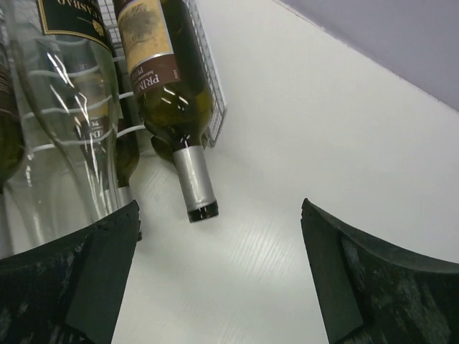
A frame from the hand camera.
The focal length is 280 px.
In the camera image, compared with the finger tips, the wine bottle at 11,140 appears higher.
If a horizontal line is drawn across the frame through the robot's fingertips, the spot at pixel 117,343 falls below it.
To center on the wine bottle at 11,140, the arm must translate left.
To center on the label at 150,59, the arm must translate left.
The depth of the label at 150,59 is 9.6in.
